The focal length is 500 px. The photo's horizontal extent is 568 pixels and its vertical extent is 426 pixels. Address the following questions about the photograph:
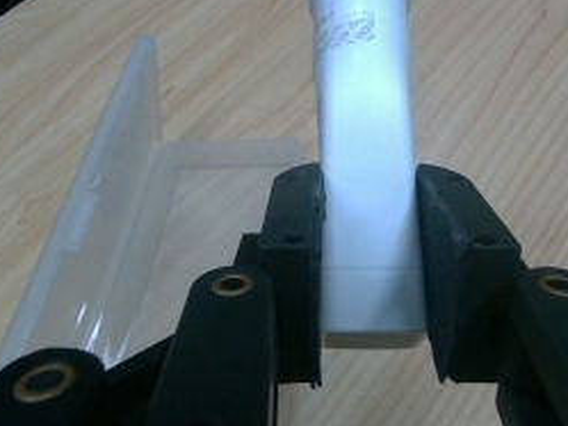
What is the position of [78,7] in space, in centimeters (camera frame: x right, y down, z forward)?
(-15.2, -15.3, 37.4)

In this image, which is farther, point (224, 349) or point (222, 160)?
point (222, 160)

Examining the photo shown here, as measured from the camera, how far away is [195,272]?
0.23 metres

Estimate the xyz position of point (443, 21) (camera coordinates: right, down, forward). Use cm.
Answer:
(9.5, -11.4, 28.2)

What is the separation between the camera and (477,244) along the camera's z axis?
0.07 meters

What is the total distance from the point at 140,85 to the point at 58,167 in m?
0.13

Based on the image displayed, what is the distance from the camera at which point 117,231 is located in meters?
0.21

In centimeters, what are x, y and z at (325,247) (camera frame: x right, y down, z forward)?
(0.8, 0.7, 9.6)

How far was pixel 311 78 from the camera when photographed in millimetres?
281

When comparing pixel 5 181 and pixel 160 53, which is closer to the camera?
pixel 5 181

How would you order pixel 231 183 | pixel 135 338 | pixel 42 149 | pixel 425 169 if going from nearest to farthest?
pixel 425 169
pixel 135 338
pixel 231 183
pixel 42 149

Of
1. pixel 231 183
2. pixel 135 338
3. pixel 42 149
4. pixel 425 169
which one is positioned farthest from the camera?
pixel 42 149

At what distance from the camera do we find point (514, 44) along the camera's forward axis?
261 millimetres

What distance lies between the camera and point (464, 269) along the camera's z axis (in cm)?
7.4

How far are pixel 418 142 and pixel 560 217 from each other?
7.4cm

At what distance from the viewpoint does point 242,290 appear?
0.07 m

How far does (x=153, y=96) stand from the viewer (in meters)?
0.21

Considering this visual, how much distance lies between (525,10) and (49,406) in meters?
0.30

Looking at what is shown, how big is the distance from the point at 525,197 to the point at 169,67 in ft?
0.73

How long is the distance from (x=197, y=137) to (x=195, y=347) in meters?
0.23

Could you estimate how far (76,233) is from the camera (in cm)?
14.9

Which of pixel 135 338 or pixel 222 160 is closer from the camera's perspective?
pixel 135 338

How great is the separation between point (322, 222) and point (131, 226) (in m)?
0.16
